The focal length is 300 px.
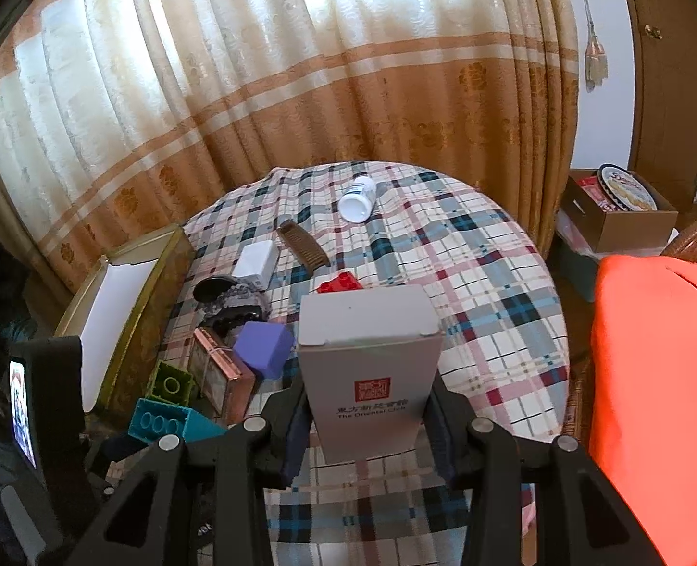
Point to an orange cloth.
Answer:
(665,393)

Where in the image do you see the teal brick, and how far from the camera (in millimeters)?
(163,424), 149 millimeters

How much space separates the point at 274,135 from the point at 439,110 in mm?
382

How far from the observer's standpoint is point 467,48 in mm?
495

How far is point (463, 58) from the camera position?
51.9 centimetres

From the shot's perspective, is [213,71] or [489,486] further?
[213,71]

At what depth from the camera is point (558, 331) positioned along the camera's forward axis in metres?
0.152

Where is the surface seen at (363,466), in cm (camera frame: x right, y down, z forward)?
(0.7, 9.9, 13.7)

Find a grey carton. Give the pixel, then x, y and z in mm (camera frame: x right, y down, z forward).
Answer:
(370,369), at (6, 25, 82)

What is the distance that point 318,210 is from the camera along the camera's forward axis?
0.352m

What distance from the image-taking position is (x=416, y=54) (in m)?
0.490

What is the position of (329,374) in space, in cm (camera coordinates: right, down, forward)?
(-0.6, 2.6, 8.2)

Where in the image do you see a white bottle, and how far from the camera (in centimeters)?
[358, 199], 29.3 centimeters

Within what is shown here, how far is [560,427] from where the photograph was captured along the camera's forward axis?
0.114m

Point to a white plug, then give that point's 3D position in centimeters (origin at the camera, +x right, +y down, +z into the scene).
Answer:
[257,261], at (-8.9, -2.1, 28.0)

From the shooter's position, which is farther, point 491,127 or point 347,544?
point 491,127

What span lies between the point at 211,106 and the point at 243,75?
0.103m

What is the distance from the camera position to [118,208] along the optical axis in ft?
2.024

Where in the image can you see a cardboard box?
[619,216]

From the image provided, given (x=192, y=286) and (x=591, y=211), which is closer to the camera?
(x=192, y=286)

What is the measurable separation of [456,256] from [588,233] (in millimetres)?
734

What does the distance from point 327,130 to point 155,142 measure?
16.74 inches

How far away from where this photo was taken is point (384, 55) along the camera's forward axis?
0.508 m
